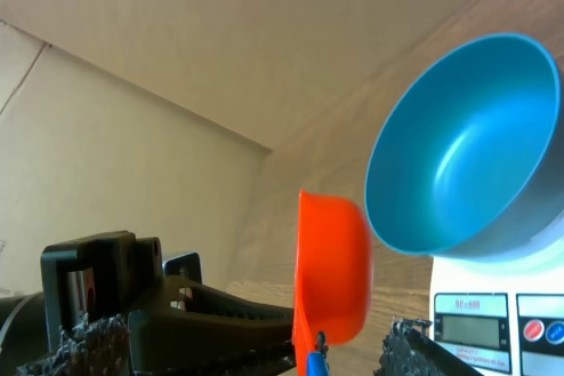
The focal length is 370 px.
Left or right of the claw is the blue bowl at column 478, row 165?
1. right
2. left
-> 1
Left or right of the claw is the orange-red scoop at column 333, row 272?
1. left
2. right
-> 2
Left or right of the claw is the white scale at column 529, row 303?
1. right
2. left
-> 1
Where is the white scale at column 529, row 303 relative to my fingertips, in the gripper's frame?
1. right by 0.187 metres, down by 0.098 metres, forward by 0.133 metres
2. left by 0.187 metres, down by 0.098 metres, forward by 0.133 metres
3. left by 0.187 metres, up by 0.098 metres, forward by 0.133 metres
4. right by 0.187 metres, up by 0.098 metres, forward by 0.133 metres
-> 1
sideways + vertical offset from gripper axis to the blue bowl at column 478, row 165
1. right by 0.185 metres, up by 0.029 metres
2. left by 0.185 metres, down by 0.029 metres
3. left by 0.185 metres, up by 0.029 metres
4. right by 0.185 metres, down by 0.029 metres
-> 4
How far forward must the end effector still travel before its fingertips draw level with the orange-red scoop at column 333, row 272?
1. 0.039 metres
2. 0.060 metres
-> 1
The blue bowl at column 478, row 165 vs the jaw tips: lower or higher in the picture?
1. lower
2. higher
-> 2
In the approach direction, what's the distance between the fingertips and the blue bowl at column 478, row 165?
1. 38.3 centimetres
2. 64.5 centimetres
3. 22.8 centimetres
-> 3
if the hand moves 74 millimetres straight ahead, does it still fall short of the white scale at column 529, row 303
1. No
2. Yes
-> 2
